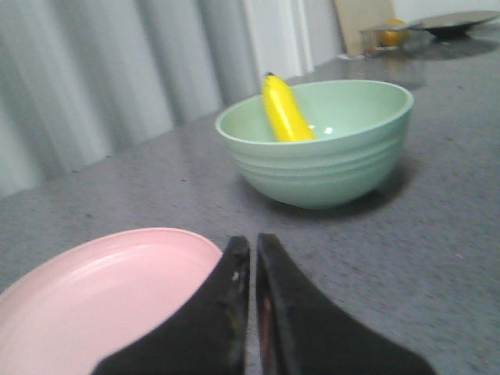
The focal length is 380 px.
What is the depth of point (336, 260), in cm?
32.5
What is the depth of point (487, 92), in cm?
64.2
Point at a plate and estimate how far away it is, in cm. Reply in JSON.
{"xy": [92, 300], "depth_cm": 32.7}
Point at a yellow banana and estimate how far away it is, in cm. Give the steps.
Position in the image: (291, 126)
Endpoints: (268, 117), (296, 103)
Size in the image = √((296 − 268)² + (117 − 103)²) = 31 px
Physical size ≈ 3.7 cm
Depth = focal length × physical size / size in the image = 380 × 3.7 / 31 = 45.4 cm
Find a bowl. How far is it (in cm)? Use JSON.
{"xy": [358, 117], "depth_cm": 45.6}
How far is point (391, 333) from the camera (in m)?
0.251
